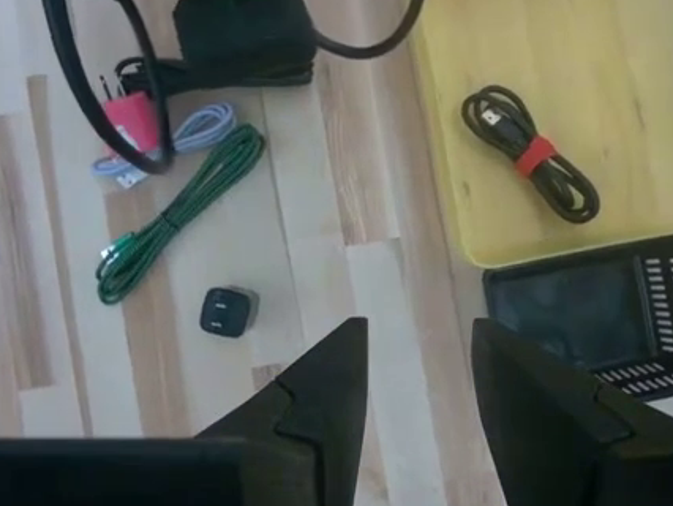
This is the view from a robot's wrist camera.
further back: the yellow bin or the tiny black cube:
the yellow bin
